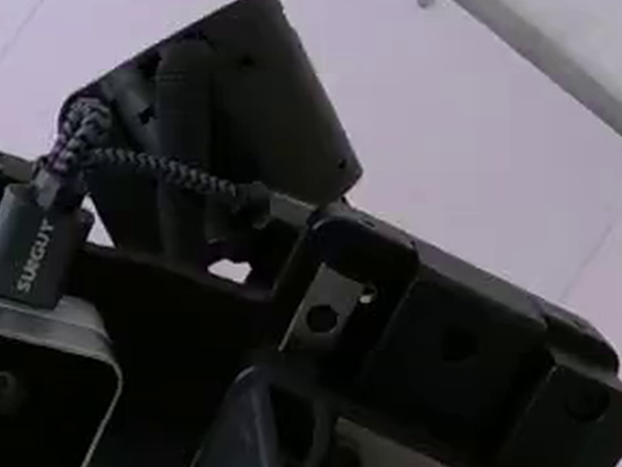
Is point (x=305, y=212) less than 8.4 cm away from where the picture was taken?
no

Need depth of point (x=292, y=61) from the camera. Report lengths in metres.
Its depth is about 0.224 m.

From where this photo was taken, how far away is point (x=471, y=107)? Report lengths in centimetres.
Close to 90.4 cm.

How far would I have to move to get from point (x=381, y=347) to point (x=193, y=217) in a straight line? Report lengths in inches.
Roughly 3.1 in.

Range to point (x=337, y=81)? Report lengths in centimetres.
87.7 cm or so.

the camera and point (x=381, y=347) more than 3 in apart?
yes

